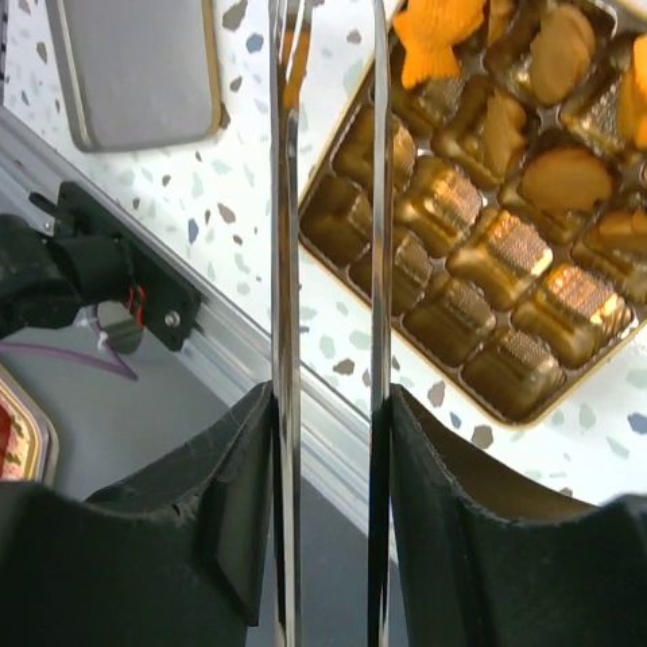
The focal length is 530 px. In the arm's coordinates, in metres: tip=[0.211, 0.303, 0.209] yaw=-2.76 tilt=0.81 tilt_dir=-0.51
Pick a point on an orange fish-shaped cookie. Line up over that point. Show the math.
Orange fish-shaped cookie: pixel (434, 26)
Going straight down, the gripper lands at: (513, 287)
Error right in the image ≈ -0.039 m
Error up in the image ≈ 0.130 m
Image right, in the arm's axes = (cos(yaw), sin(yaw)) = (cos(-2.76), sin(-2.76)) = (-0.928, -0.372)
Image up, in the arm's axes = (-sin(yaw), cos(yaw)) = (0.372, -0.928)
Move = error right · image right + error up · image up = -0.039 · (-0.928, -0.372) + 0.130 · (0.372, -0.928) = (0.085, -0.106) m
New position = tip + move = (0.211, 0.303) + (0.085, -0.106) = (0.296, 0.197) m
Length of the move = √(0.085² + (-0.106)²) = 0.136 m
Lined up to begin with (within 0.02 m)? 0.136 ≥ 0.02, so no
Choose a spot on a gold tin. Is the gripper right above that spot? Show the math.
Gold tin: pixel (523, 283)
Going straight down, the gripper lands at: (513, 287)
Error right in the image ≈ 0.005 m
Error up in the image ≈ 0.004 m
Image right, in the arm's axes = (cos(yaw), sin(yaw)) = (cos(-2.76), sin(-2.76)) = (-0.928, -0.372)
Image up, in the arm's axes = (-sin(yaw), cos(yaw)) = (0.372, -0.928)
Move = error right · image right + error up · image up = 0.005 · (-0.928, -0.372) + 0.004 · (0.372, -0.928) = (-0.003, -0.006) m
New position = tip + move = (0.211, 0.303) + (-0.003, -0.006) = (0.208, 0.297) m
Length of the move = √((-0.003)² + (-0.006)²) = 0.007 m
Lined up (within 0.02 m)? 0.007 < 0.02, so yes
